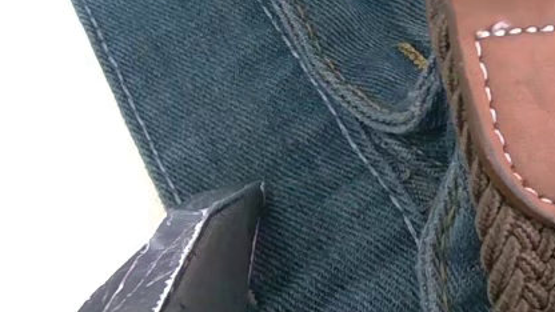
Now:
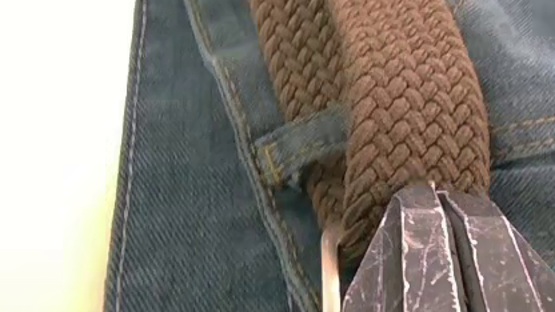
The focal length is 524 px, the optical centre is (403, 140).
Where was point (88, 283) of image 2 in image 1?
[115, 175]
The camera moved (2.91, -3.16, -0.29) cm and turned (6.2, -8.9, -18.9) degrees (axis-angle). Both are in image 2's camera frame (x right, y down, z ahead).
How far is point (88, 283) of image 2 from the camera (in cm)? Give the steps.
In image 1: (115, 175)
Lens distortion: small
Corrected for the turn = (115, 175) rotated by (-6.2, 8.9, 18.9) degrees = (206, 150)
Disparity in y = 150 − 283 = -133 px
Pixels from centre = 150 − 140 = 10 px
Depth = (focal length × move down − pixels from centre × move ahead) ÷ disparity = (524 × (-3.16) − 10 × (-0.29)) ÷ (-133) = (-1655.84 − (-2.9)) ÷ (-133) = -1652.94 ÷ (-133) = 12.4 cm
